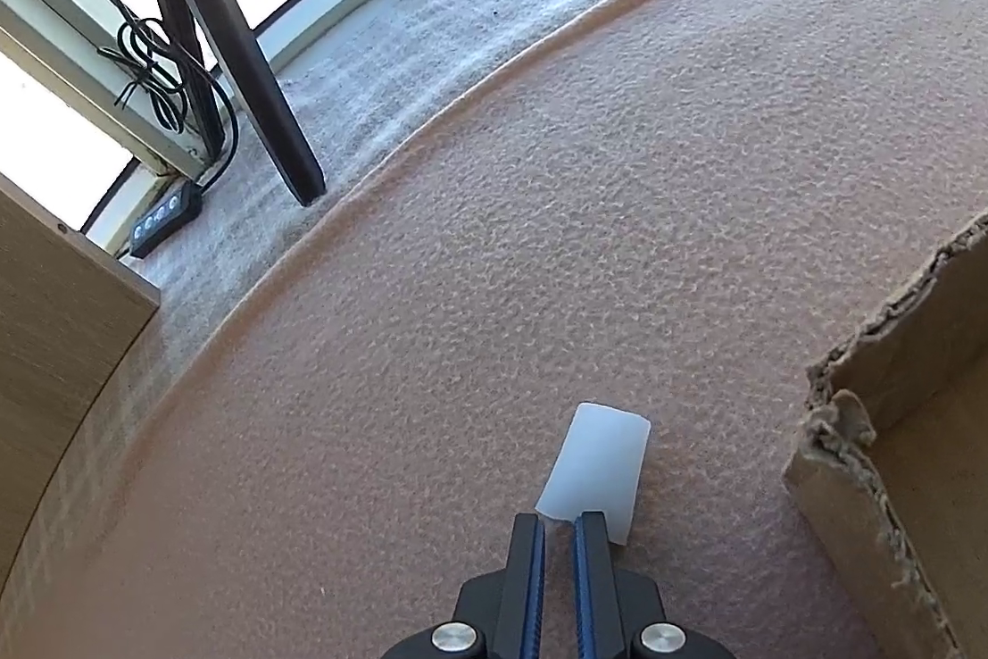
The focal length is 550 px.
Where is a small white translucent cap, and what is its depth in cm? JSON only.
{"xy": [595, 469], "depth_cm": 12.3}
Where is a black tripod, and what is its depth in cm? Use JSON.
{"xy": [234, 27], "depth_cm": 15.8}
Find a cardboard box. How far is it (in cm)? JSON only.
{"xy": [894, 563], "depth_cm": 4.9}
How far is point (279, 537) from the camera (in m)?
0.156
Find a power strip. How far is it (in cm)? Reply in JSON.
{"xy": [167, 212], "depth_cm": 24.7}
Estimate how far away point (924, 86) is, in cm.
13.1
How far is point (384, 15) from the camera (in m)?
0.254
